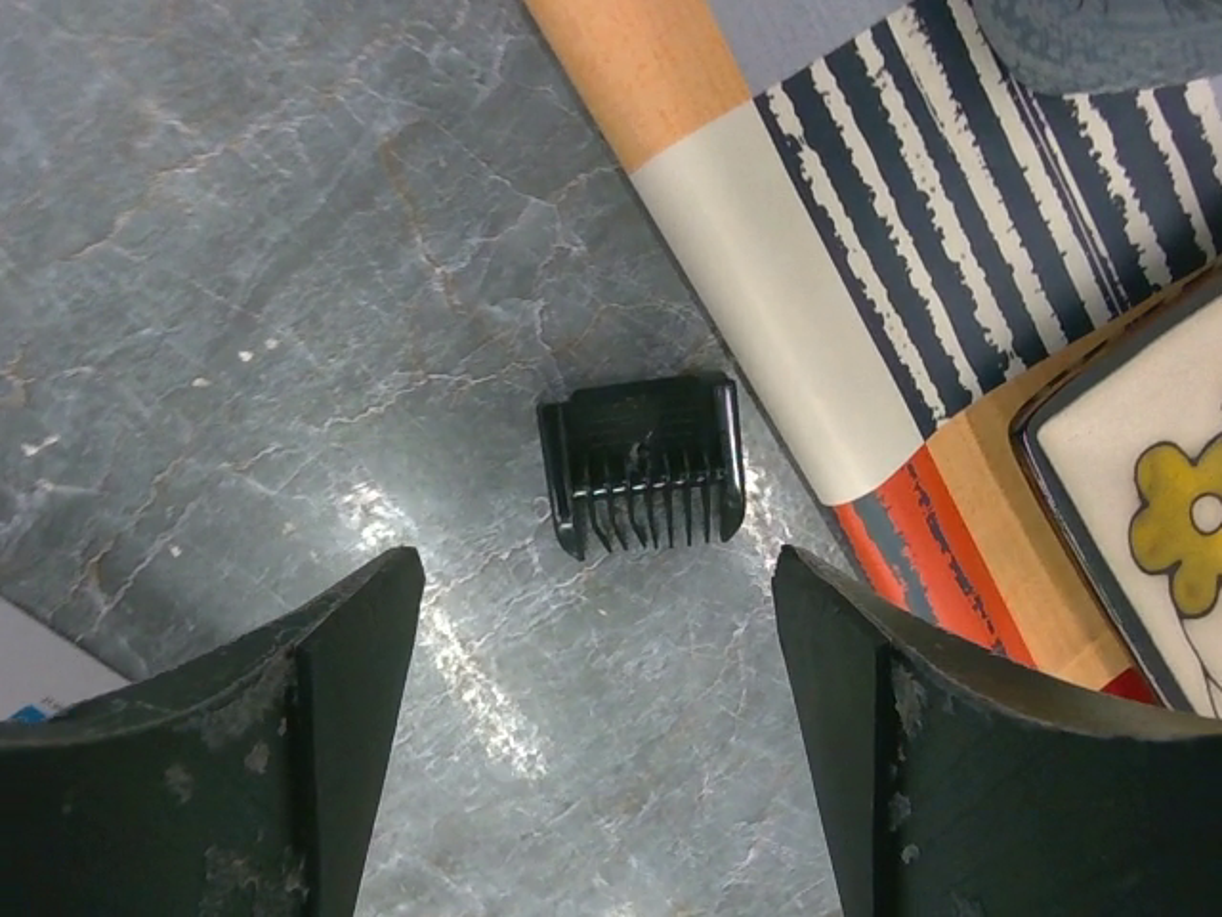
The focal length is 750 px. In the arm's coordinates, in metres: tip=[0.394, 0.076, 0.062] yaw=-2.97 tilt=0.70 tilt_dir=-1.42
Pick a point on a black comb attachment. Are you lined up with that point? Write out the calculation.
Black comb attachment: at (642, 457)
Going straight down, the gripper lands at: (597, 516)
Error right in the picture ≈ 0.012 m
Error up in the picture ≈ 0.015 m
Picture right, in the arm's axes = (cos(yaw), sin(yaw)) = (cos(-2.97), sin(-2.97)) = (-0.985, -0.171)
Picture up, in the arm's axes = (-sin(yaw), cos(yaw)) = (0.171, -0.985)
Move = error right × picture right + error up × picture up = 0.012 × (-0.985, -0.171) + 0.015 × (0.171, -0.985) = (-0.009, -0.017) m
New position = tip + move = (0.394, 0.076) + (-0.009, -0.017) = (0.385, 0.059) m
Length of the move = √((-0.009)² + (-0.017)²) = 0.019 m
Lined up (within 0.02 m)? 0.019 < 0.02, so yes
